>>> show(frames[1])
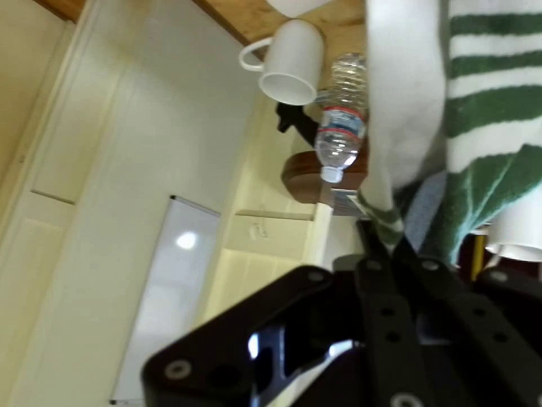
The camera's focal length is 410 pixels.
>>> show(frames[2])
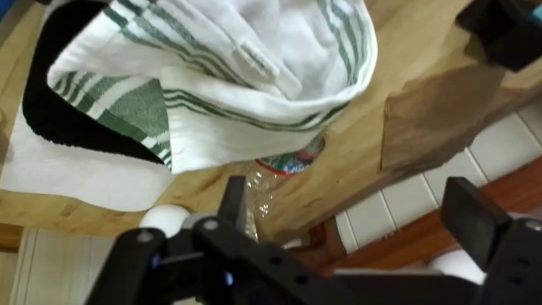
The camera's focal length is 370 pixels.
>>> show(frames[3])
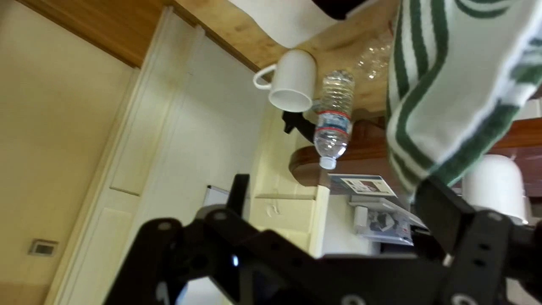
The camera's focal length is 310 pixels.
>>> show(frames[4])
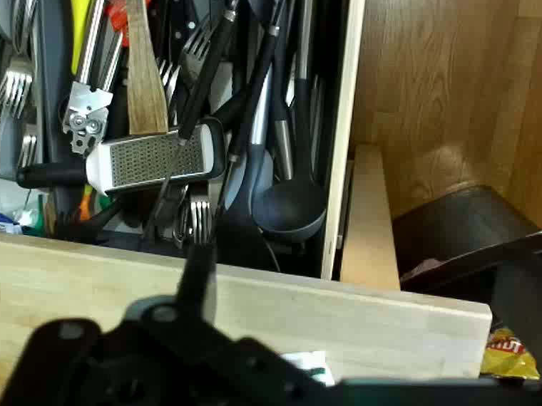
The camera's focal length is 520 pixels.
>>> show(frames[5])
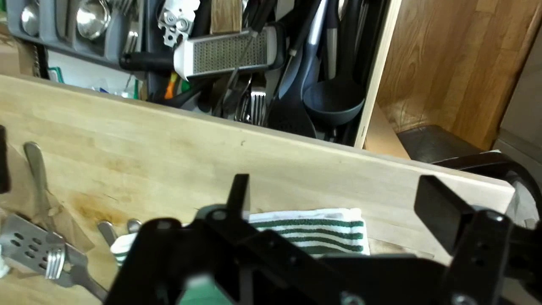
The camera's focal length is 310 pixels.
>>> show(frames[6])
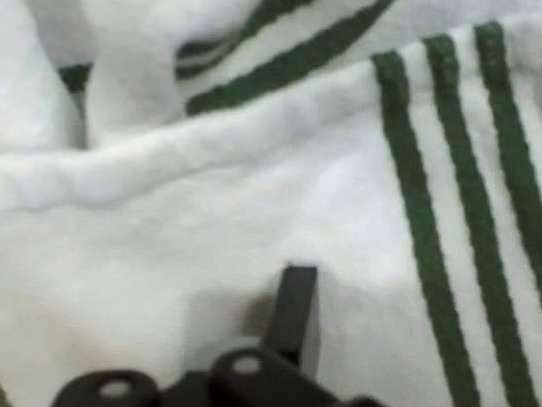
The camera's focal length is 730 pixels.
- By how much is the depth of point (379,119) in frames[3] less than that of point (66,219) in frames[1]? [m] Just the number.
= 0.79
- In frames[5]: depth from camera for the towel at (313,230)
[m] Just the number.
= 0.35
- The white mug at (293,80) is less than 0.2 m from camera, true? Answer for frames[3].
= Nope
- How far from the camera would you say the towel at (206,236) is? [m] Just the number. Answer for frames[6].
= 0.16
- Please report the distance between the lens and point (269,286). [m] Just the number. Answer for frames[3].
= 0.09
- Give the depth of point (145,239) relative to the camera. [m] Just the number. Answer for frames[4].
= 0.64
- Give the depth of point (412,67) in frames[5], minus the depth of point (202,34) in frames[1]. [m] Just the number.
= -0.85
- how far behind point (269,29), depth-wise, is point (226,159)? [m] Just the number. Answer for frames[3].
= 1.41
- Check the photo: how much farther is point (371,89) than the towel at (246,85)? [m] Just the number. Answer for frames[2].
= 0.14
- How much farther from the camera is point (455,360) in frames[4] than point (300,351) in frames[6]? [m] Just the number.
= 0.33
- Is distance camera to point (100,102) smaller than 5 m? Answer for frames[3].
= Yep
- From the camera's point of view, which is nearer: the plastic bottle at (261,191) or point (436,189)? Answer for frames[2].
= plastic bottle at (261,191)
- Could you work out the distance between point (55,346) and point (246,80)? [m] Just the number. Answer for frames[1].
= 1.45
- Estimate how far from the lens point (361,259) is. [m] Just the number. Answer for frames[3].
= 0.10
